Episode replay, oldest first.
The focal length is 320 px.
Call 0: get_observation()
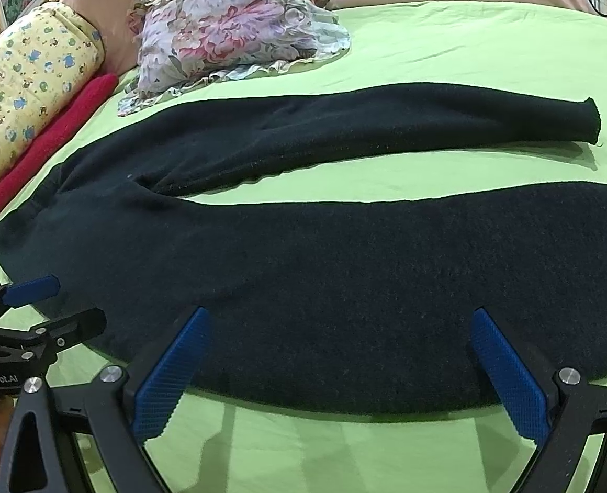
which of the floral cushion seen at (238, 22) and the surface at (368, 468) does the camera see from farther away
The floral cushion seen at (238, 22)
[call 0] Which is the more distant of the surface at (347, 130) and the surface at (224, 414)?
The surface at (347, 130)
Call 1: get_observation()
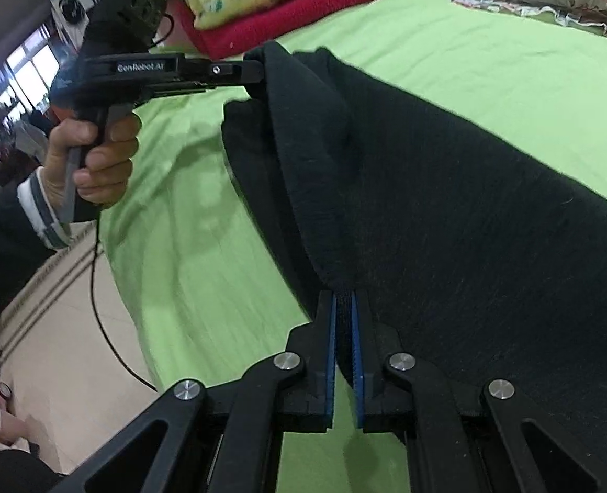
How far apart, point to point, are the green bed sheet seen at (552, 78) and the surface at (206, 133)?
33.7 centimetres
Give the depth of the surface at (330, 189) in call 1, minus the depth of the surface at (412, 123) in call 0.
-5.0 centimetres
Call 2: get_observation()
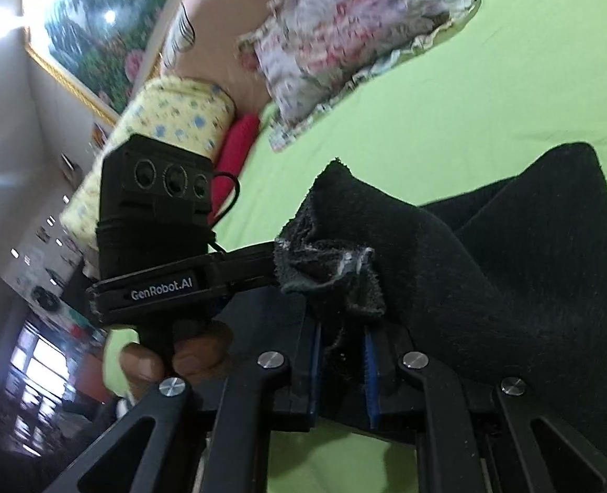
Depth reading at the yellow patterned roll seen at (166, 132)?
71.6 centimetres
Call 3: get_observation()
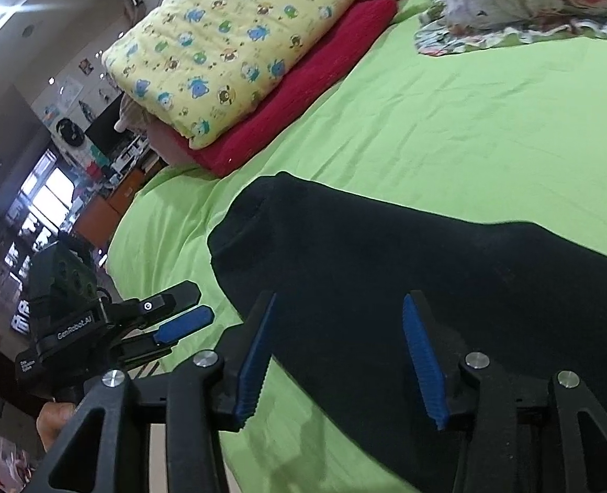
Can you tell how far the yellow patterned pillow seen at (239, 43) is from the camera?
44.5 centimetres
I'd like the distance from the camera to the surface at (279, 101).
48.3 centimetres
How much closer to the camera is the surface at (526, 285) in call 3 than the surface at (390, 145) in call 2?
15.7 centimetres
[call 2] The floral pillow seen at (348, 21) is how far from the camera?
39.0 centimetres
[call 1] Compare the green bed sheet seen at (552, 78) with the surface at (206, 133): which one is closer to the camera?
The green bed sheet seen at (552, 78)
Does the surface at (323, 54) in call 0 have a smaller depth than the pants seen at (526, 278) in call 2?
No
